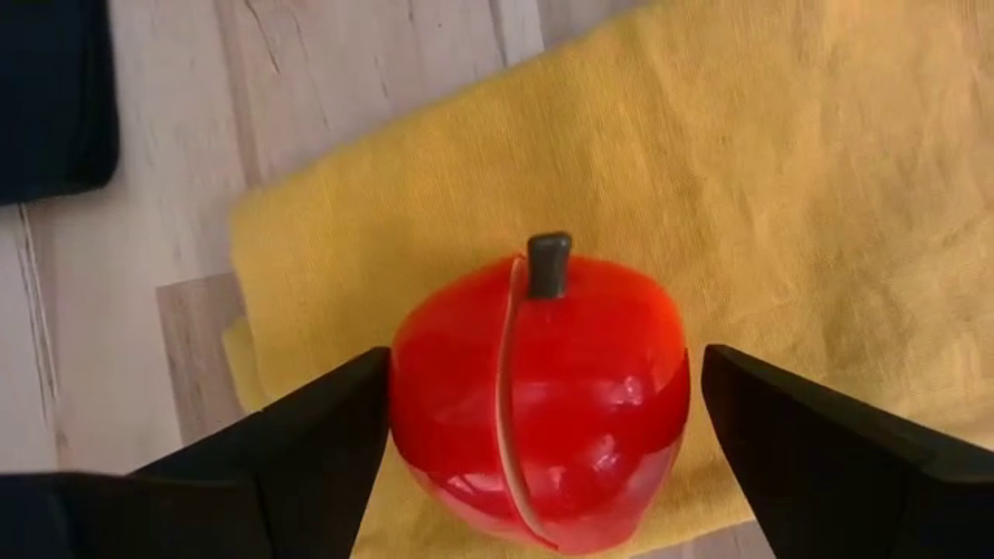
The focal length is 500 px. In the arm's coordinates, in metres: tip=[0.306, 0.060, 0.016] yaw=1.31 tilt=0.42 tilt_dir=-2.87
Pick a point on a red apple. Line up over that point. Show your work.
Red apple: at (538, 395)
Where the gripper would land: (555, 366)
Offset right in the picture ≈ 0.001 m
Offset up in the picture ≈ 0.000 m
Picture right, in the arm's axes = (cos(yaw), sin(yaw)) = (cos(1.31), sin(1.31)) = (0.258, 0.966)
Picture up, in the arm's axes = (-sin(yaw), cos(yaw)) = (-0.966, 0.258)
Move = offset right × picture right + offset up × picture up = 0.001 × (0.258, 0.966) + 0.000 × (-0.966, 0.258) = (0.000, 0.001) m
Target = tip + move = (0.306, 0.060) + (0.000, 0.001) = (0.306, 0.061) m
Distance to move = √(0.000² + 0.001²) = 0.001 m
Lined up to begin with (within 0.02 m)? 0.001 < 0.02, so yes
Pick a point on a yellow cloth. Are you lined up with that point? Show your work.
Yellow cloth: at (746, 171)
Where the gripper would land: (555, 366)
Offset right in the picture ≈ 0.042 m
Offset up in the picture ≈ 0.043 m
Picture right, in the arm's axes = (cos(yaw), sin(yaw)) = (cos(1.31), sin(1.31)) = (0.258, 0.966)
Picture up, in the arm's axes = (-sin(yaw), cos(yaw)) = (-0.966, 0.258)
Move = offset right × picture right + offset up × picture up = 0.042 × (0.258, 0.966) + 0.043 × (-0.966, 0.258) = (-0.031, 0.052) m
Target = tip + move = (0.306, 0.060) + (-0.031, 0.052) = (0.275, 0.112) m
Distance to move = √((-0.031)² + 0.052²) = 0.061 m
Lined up (within 0.02 m)? 0.061 ≥ 0.02, so no
